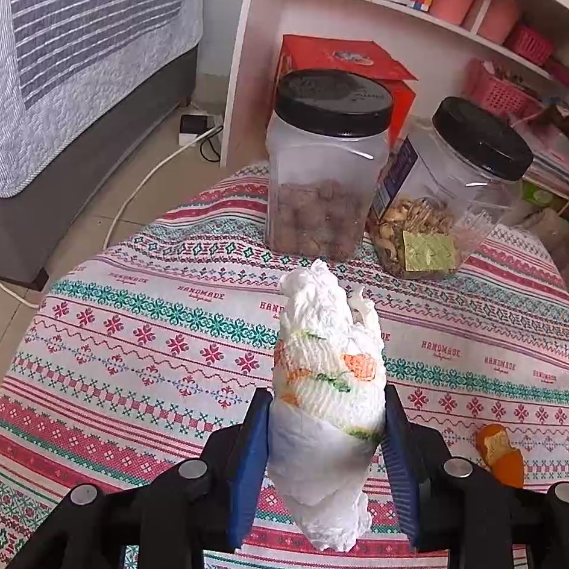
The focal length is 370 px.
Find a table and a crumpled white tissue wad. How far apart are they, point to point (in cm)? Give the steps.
Table: pixel (140, 367), depth ≈ 25.0 cm
Crumpled white tissue wad: pixel (327, 392), depth ≈ 10.1 cm
Difference across the image ≈ 14.0 cm
Depth difference = 25.0 − 10.1 = 14.9 cm
Distance = √(difference across the image² + depth difference²) = √(14.0² + 14.9²) = 20.4 cm
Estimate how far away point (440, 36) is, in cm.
81.6
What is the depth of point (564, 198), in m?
0.740
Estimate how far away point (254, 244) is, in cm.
35.1
